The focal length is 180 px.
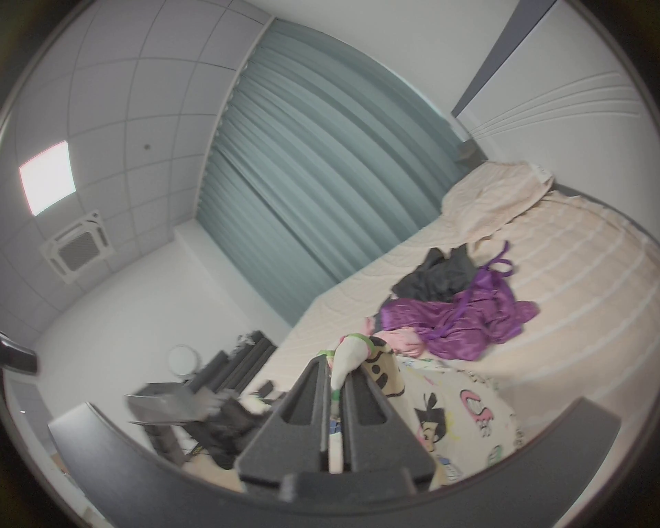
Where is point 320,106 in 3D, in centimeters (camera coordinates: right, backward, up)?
(-7.9, -122.6, 137.6)

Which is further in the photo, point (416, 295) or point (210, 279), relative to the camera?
point (210, 279)

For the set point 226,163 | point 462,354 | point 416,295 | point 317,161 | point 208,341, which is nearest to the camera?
point 462,354

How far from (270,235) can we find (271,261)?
402 millimetres

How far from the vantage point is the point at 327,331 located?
1.01 m

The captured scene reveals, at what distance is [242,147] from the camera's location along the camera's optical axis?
172.7cm

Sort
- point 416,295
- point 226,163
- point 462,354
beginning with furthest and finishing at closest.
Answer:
point 226,163, point 416,295, point 462,354

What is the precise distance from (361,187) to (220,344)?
119.60 inches

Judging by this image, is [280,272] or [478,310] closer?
[478,310]

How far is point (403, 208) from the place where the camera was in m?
1.40

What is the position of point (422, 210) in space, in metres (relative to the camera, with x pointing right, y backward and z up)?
(0.769, -1.337, 0.442)

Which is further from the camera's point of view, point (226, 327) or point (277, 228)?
point (226, 327)

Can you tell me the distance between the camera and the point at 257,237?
2310 millimetres

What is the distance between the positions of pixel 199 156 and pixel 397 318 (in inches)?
117.40

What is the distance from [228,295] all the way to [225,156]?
2.09 m

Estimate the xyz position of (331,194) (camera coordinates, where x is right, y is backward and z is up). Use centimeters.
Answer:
(1.4, -160.9, 65.5)

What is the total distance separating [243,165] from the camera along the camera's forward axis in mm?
1837

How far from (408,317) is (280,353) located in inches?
46.97

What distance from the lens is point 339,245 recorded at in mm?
1844

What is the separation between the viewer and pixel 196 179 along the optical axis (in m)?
2.18

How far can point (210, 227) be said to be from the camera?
275.8cm

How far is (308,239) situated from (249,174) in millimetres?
1086

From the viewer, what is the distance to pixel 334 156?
141.6cm
